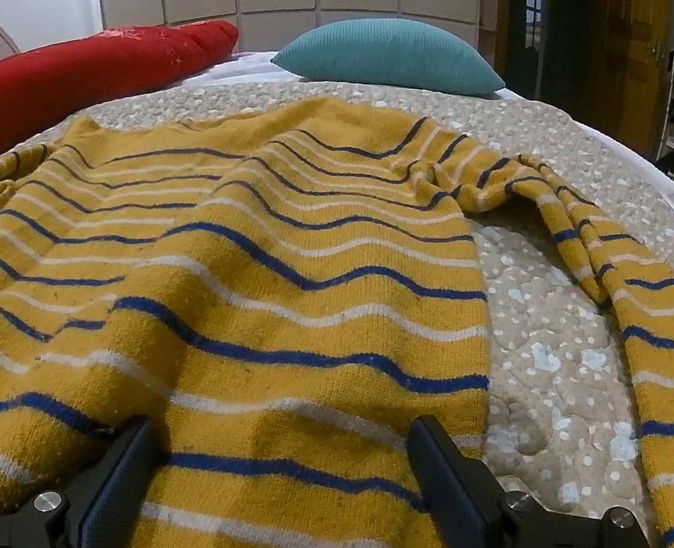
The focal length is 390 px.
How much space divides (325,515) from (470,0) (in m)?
2.328

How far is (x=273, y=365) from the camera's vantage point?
112mm

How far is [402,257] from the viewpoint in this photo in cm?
15.9

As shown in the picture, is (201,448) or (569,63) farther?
(569,63)

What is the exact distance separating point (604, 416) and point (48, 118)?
0.795 meters

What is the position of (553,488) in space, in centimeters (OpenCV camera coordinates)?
(6.5, 5.8, 8.6)

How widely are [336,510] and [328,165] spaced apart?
214mm

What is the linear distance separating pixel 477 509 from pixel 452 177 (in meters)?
0.211

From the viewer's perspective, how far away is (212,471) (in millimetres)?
83

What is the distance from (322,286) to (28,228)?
0.186m

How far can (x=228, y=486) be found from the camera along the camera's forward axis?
0.259 ft

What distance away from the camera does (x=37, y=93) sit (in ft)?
1.546

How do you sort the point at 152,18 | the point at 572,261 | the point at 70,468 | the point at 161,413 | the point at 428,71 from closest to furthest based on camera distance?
the point at 70,468
the point at 161,413
the point at 572,261
the point at 428,71
the point at 152,18

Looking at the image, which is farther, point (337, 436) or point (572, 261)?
point (572, 261)

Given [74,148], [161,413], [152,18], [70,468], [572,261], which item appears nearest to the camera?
[70,468]

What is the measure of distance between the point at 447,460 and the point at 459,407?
2.8cm

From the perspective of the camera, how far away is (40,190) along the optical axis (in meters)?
0.211

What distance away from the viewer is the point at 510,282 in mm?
159

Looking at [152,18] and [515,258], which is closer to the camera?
[515,258]

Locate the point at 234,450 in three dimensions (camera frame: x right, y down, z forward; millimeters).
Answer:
(-24, 43, 87)

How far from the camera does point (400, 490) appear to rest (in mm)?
86

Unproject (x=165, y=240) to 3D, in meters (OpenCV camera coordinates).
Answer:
(-0.063, -0.013, 0.134)

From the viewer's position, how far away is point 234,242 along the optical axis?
141 millimetres
